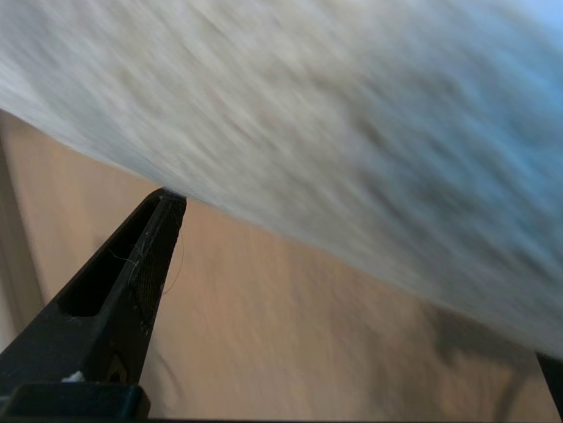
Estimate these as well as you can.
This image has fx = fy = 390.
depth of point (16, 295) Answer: 66.3 cm
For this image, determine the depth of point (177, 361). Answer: 40.7 cm
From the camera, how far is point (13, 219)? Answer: 65.5 cm
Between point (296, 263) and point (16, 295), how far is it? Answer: 61.1 cm
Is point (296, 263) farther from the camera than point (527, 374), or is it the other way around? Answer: point (296, 263)
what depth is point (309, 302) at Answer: 25.2 cm
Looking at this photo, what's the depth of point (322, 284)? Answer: 23.9 cm
